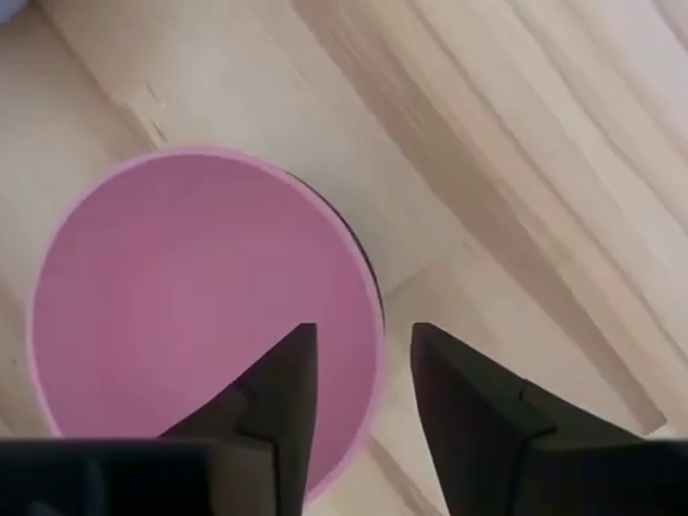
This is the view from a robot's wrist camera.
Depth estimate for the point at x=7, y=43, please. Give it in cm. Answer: Around 25.9cm
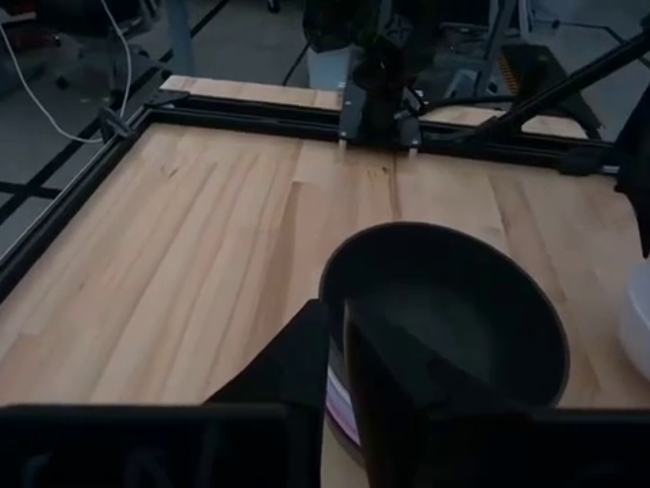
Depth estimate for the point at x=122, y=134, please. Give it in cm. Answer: Around 62.1cm
